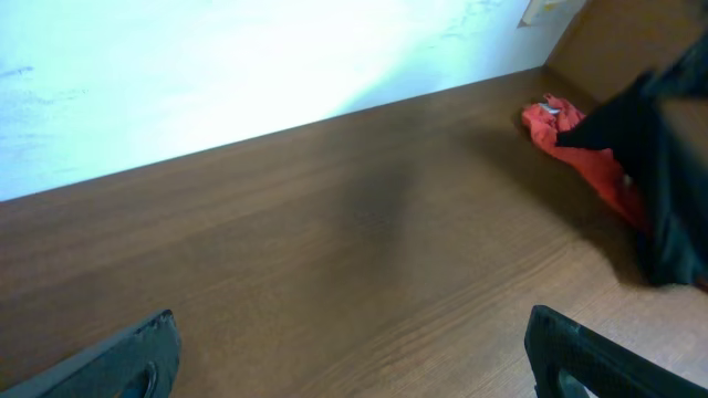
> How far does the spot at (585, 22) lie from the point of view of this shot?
Around 85.6 cm
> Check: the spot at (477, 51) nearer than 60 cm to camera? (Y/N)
N
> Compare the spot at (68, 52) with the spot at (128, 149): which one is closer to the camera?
The spot at (68, 52)
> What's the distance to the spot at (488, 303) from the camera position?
Around 48.4 cm
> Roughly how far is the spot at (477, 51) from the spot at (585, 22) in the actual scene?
Around 32.8 cm
